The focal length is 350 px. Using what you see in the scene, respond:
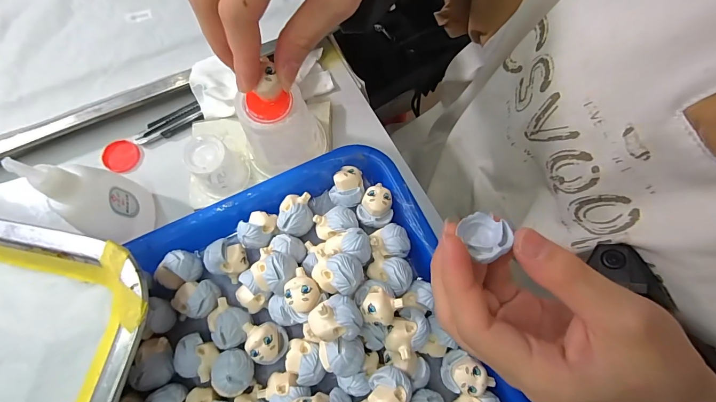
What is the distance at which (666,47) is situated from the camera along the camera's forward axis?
0.161 m

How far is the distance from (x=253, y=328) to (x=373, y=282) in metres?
0.078

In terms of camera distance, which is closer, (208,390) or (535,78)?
(208,390)

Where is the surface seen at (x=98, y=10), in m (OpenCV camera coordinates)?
(-0.225, -0.166, 0.301)

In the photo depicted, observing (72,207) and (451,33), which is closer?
(72,207)

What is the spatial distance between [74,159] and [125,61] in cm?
9.2

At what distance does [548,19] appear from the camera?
22.7cm

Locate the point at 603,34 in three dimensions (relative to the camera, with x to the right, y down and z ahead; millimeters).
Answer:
(134, -91, 189)

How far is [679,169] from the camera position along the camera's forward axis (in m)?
0.169

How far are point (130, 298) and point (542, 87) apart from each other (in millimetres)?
271

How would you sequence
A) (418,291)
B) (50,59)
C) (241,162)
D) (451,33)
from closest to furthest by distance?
(418,291)
(241,162)
(50,59)
(451,33)

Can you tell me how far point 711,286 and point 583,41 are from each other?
14.5 centimetres

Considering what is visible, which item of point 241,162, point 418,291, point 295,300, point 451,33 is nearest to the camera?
point 295,300

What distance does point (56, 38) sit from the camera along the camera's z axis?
0.962ft

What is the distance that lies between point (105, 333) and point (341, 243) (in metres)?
0.136

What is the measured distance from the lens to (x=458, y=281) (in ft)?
0.478

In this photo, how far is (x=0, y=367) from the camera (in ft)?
0.609

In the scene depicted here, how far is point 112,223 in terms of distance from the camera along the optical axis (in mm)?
216

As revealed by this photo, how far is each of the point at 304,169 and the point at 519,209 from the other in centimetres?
18.9

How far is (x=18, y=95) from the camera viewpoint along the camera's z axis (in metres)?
0.279

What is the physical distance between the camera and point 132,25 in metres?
0.299

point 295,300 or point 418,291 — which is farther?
point 418,291

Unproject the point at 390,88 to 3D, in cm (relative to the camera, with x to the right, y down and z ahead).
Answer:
(4.6, -16.1, 49.3)
